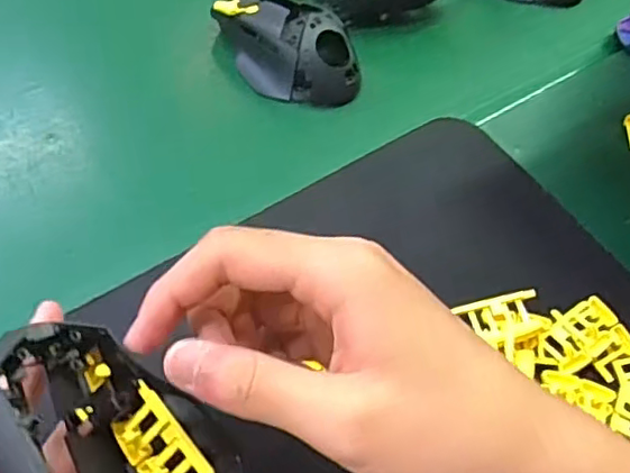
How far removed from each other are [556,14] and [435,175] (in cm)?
20.6

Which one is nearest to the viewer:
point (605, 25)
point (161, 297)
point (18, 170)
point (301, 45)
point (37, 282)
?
point (161, 297)

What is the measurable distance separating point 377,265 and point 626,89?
1.098 feet

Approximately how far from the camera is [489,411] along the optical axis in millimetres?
214

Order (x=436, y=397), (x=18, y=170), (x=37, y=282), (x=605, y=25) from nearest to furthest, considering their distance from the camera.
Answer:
(x=436, y=397)
(x=37, y=282)
(x=18, y=170)
(x=605, y=25)

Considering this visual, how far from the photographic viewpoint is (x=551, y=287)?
38.7 centimetres

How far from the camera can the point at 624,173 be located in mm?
438

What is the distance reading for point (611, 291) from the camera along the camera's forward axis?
38.5 centimetres

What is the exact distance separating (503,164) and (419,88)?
96 millimetres

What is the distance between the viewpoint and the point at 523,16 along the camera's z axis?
20.68 inches

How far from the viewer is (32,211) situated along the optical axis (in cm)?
37.7

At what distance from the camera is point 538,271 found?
39.3 centimetres

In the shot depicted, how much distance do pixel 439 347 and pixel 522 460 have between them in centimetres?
4.3

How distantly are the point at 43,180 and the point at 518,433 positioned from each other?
300 millimetres

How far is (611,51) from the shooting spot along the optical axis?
499mm

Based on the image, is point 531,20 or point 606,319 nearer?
point 606,319

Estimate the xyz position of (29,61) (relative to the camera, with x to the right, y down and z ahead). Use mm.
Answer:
(-235, -144, 549)

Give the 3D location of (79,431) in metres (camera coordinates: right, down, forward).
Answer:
(-0.086, 0.072, 0.242)

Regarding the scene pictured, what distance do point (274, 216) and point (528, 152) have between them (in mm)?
179

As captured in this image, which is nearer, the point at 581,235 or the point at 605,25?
the point at 581,235

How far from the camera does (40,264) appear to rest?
35.6 centimetres

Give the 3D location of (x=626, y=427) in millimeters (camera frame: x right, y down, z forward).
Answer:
(152, 94, 336)

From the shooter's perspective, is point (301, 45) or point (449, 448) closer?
point (449, 448)
